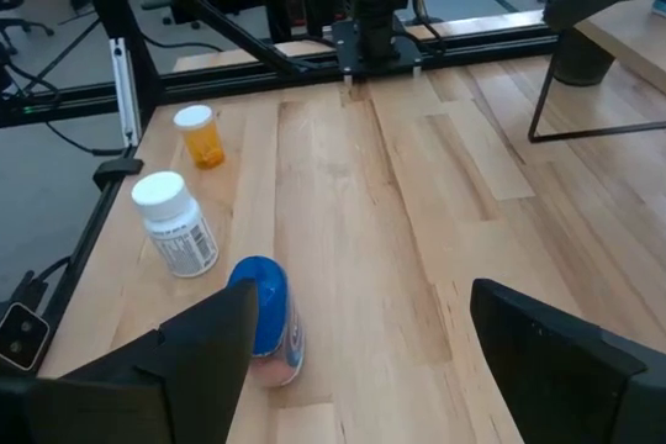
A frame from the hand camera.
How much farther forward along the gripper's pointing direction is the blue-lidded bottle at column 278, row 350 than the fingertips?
11.6 centimetres from the fingertips.
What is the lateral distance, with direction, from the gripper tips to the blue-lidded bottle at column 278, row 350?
Best guess: 4.5 centimetres left.
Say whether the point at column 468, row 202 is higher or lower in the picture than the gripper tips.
The point at column 468, row 202 is higher in the picture.
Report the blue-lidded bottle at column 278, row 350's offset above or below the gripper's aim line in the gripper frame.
It's 10.9 centimetres down.
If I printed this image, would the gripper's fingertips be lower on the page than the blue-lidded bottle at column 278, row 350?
No.
